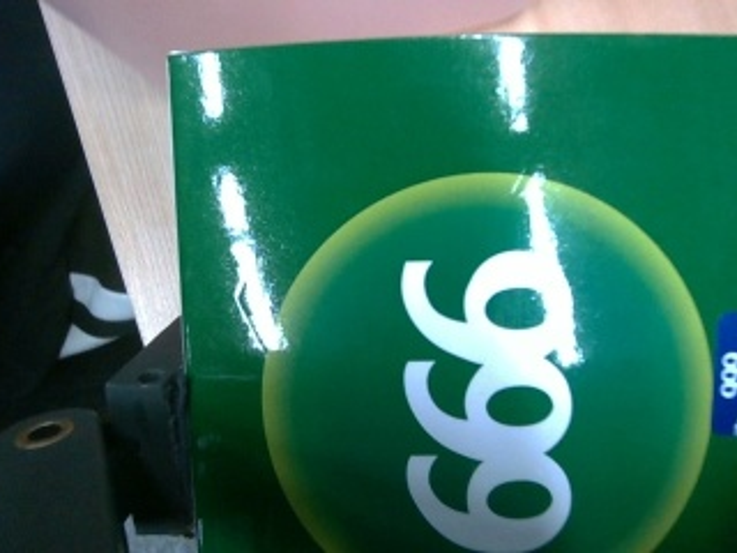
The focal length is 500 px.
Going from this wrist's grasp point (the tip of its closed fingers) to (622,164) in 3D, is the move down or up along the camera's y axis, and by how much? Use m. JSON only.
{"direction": "up", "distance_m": 0.022}

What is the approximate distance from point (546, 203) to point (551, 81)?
0.58 inches

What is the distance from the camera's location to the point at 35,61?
0.714 ft

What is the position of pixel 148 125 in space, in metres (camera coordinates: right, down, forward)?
(-0.080, -0.055, 0.191)

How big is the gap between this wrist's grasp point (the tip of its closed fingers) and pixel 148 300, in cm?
12.8

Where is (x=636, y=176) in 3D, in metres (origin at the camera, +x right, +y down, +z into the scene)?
(0.033, -0.012, 0.059)

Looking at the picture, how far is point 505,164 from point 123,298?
0.275 metres

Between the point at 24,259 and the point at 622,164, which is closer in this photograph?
the point at 622,164

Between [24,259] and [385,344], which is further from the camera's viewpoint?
[24,259]

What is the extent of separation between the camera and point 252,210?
65 mm

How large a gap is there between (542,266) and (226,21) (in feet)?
0.566

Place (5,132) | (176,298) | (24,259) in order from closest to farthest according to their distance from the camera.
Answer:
1. (176,298)
2. (5,132)
3. (24,259)

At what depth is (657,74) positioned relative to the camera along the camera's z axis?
0.057 m

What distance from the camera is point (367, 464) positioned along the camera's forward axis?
0.066 metres

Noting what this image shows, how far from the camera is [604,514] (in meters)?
0.064

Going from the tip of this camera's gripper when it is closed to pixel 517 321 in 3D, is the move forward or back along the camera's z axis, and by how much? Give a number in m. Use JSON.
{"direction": "back", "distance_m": 0.049}

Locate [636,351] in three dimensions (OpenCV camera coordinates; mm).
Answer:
(34, 10, 61)

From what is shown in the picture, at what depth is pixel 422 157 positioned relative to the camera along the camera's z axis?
61 mm

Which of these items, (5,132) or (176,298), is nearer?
(176,298)

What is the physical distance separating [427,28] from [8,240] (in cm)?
21.7

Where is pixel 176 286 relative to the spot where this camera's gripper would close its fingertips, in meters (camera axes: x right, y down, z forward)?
(-0.089, -0.005, 0.080)

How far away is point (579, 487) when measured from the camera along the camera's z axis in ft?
0.208

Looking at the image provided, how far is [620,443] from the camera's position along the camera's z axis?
0.062 metres

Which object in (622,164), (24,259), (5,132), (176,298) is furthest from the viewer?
(24,259)

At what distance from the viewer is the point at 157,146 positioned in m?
0.191
